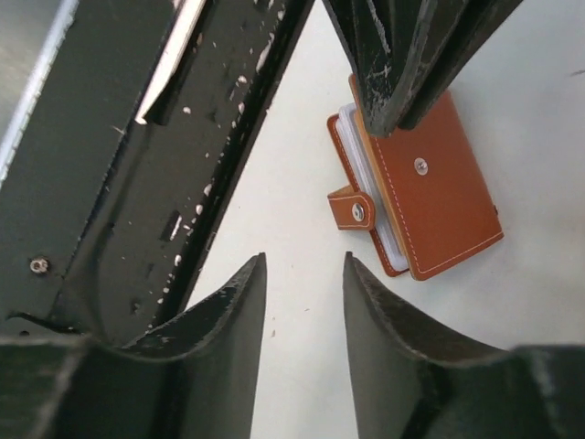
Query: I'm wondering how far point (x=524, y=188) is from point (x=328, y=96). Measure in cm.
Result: Approx. 13.3 cm.
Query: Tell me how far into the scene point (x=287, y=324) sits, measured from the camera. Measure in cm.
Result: Approx. 24.0 cm.
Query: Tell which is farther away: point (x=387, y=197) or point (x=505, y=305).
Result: Point (x=505, y=305).
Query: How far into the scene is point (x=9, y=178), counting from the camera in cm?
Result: Approx. 24.3 cm.
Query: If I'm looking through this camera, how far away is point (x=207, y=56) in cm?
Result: Approx. 24.3 cm.
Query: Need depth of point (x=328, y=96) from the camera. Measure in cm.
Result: Approx. 24.2 cm.
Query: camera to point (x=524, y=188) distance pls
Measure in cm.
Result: Approx. 23.5 cm.
